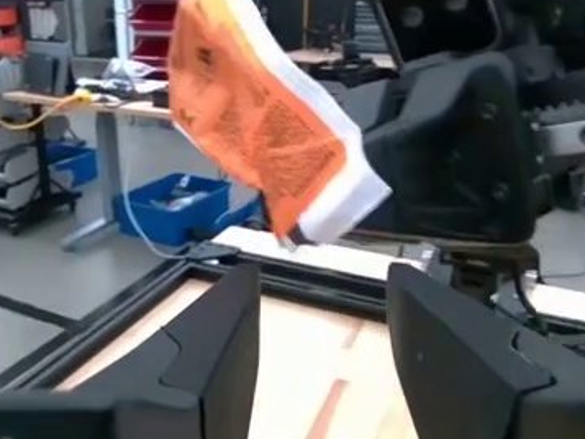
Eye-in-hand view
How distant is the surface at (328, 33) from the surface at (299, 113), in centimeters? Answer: About 471.6 centimeters
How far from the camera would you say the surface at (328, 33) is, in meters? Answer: About 4.549 meters
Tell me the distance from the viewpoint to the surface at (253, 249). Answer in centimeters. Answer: About 78.7 centimeters
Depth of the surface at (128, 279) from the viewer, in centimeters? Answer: About 243.2 centimeters
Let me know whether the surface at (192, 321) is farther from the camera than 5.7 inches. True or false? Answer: False
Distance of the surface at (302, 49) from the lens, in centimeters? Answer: About 463.5 centimeters
